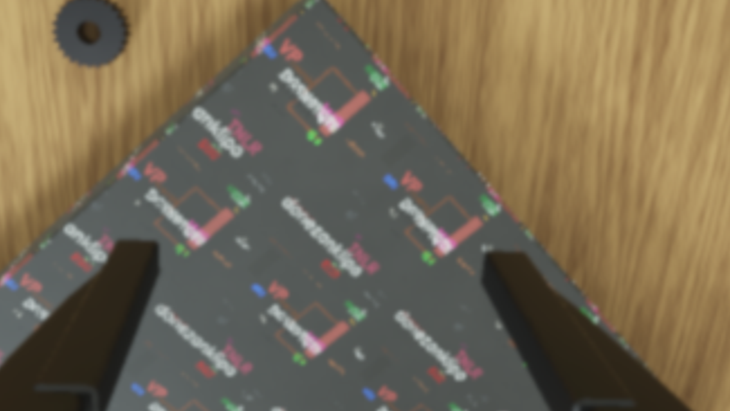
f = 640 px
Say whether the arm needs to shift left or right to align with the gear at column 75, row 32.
Left.
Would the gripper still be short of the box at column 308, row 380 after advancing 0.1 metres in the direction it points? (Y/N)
N.
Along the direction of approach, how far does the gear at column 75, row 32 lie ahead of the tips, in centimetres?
7.3 centimetres.
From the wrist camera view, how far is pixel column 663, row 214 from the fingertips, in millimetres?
150 millimetres.
